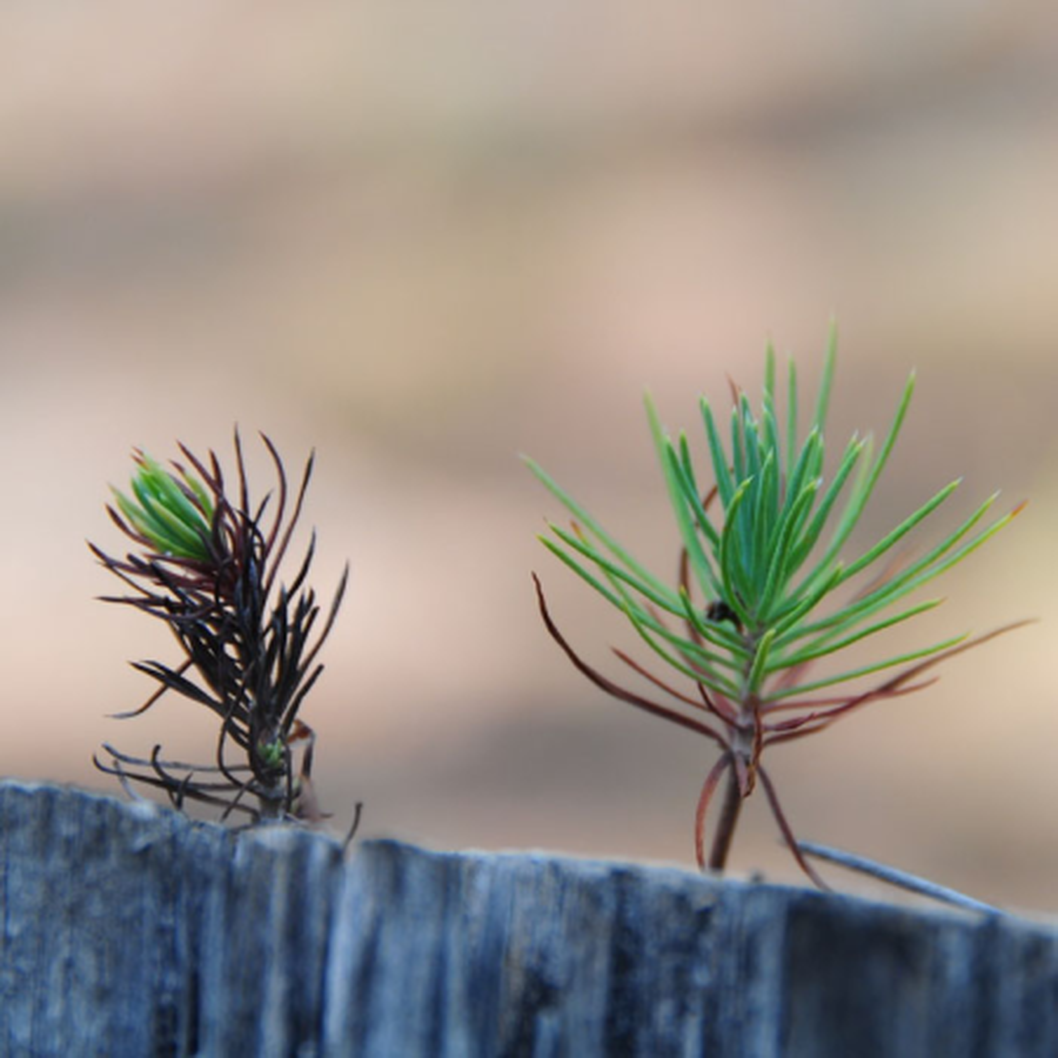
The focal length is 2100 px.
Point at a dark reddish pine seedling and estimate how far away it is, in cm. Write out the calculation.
Position in the image: (226, 631)
Edges: (184, 447), (255, 819)
Apparent size = √((255 − 184)² + (819 − 447)²) = 379 px
True size ≈ 3.6 cm
Depth = focal length × true size / apparent size = 2100 × 3.6 / 379 = 19.9 cm
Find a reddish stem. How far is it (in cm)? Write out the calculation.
Position in the image: (727, 821)
Edges: (718, 868), (730, 758)
Apparent size = √((730 − 718)² + (868 − 758)²) = 111 px
True size ≈ 1.1 cm
Depth = focal length × true size / apparent size = 2100 × 1.1 / 111 = 20.8 cm
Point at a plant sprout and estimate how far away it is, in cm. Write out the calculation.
Position in the image: (767, 591)
Edges: (697, 854), (833, 337)
Apparent size = √((833 − 697)² + (854 − 337)²) = 535 px
True size ≈ 5.2 cm
Depth = focal length × true size / apparent size = 2100 × 5.2 / 535 = 20.4 cm
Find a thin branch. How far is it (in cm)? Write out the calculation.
Position in the image: (896, 878)
Edges: (798, 842), (1007, 913)
Apparent size = √((1007 − 798)² + (913 − 842)²) = 221 px
True size ≈ 2.1 cm
Depth = focal length × true size / apparent size = 2100 × 2.1 / 221 = 20.0 cm
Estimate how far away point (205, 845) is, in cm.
19.1
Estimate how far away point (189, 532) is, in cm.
20.2
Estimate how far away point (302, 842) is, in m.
0.187
